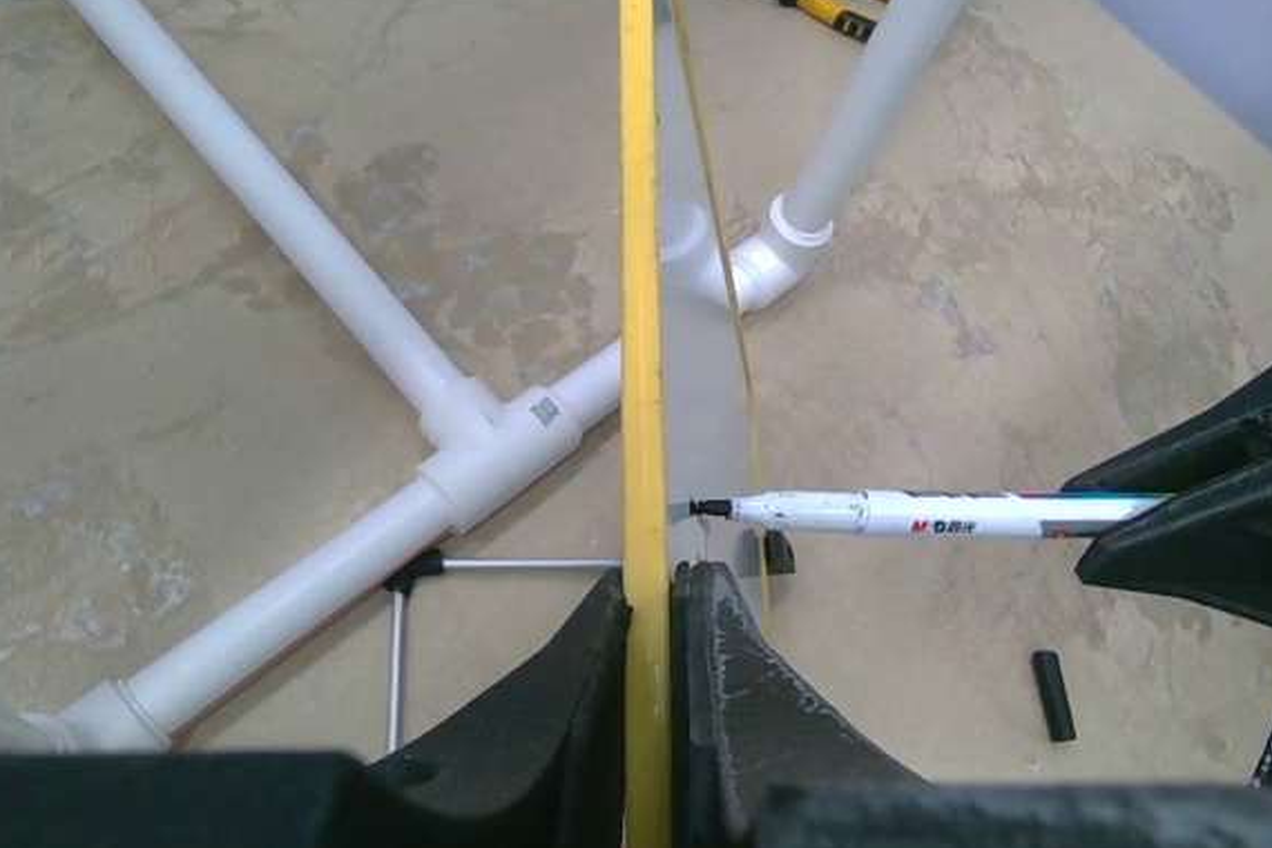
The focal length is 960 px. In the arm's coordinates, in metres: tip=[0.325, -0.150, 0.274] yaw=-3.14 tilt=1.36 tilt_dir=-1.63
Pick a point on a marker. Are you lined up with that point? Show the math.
Marker: at (882, 514)
Spot straight below the gripper: (670, 581)
Error right in the picture ≈ 0.057 m
Error up in the picture ≈ 0.035 m
Picture right, in the arm's axes = (cos(yaw), sin(yaw)) = (cos(-3.14), sin(-3.14)) = (-1.000, -0.002)
Picture up, in the arm's axes = (-sin(yaw), cos(yaw)) = (0.002, -1.000)
Move = error right × picture right + error up × picture up = 0.057 × (-1.000, -0.002) + 0.035 × (0.002, -1.000) = (-0.057, -0.035) m
New position = tip + move = (0.325, -0.150) + (-0.057, -0.035) = (0.268, -0.185) m
Length of the move = √((-0.057)² + (-0.035)²) = 0.067 m
Lined up (within 0.02 m)? 0.067 ≥ 0.02, so no
